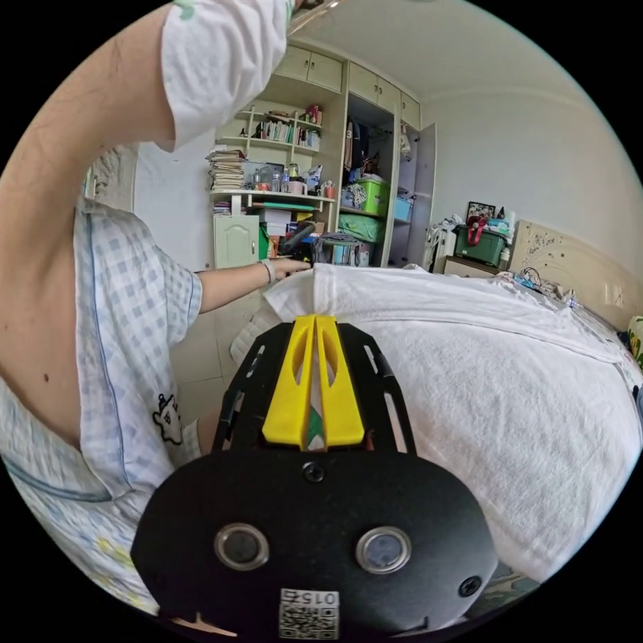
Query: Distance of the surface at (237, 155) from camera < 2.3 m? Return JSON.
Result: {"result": true}
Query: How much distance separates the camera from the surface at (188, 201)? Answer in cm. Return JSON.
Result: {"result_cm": 165.3}
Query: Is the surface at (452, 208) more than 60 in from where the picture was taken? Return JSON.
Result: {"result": true}
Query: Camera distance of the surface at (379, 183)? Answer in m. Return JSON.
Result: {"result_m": 1.986}
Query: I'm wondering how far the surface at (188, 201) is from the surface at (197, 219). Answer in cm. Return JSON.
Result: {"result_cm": 23.6}
